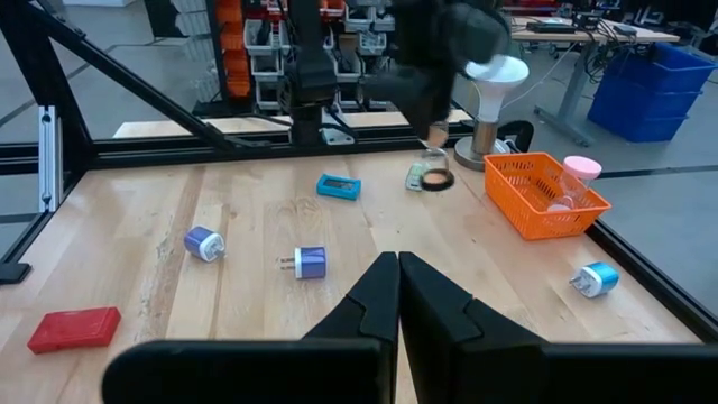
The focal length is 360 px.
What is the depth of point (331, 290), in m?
0.407
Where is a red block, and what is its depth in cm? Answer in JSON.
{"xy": [79, 329], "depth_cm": 33.3}
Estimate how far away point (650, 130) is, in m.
2.690
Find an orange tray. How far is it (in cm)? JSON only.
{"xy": [534, 167], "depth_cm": 57.8}
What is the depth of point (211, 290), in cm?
39.9
